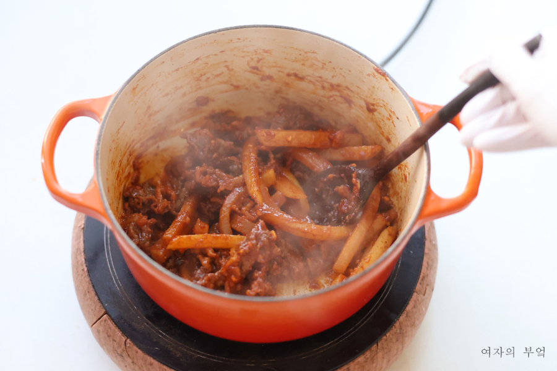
Judge whether the spot at pixel column 51, row 76 lies more than 100cm away from the camera.
[A] No
[B] Yes
=> A
Could you estimate how far the pot left handle located at column 49, row 148 is from the camera?
[A] 36.8cm
[B] 18.7cm
=> A
How far away does the pot right handle located at column 473, row 177 sit from the point where this was shot?
[A] 37.0cm
[B] 18.0cm
=> A
